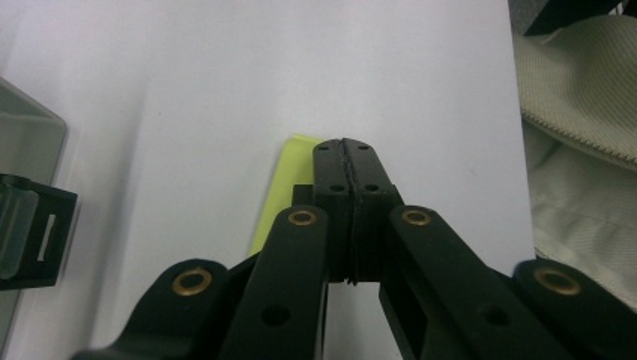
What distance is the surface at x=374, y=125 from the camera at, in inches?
The depth is 4.6 in.
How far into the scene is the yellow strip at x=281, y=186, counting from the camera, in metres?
Approximately 0.106 m.
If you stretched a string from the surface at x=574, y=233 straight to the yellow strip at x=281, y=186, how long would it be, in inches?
roughly 6.0 in
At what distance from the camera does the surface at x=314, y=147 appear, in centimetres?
I'd estimate 10.2 cm.
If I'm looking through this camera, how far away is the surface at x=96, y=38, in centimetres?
Close to 11.4 cm.
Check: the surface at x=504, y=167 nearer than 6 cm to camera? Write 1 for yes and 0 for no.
0
